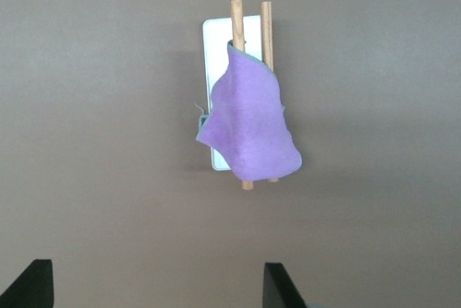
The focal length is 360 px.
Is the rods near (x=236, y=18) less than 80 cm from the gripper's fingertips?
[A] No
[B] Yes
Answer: B
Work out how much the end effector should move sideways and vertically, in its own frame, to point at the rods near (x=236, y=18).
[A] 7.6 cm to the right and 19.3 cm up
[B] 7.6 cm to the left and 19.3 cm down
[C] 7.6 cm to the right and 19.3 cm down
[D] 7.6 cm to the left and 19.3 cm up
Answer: A
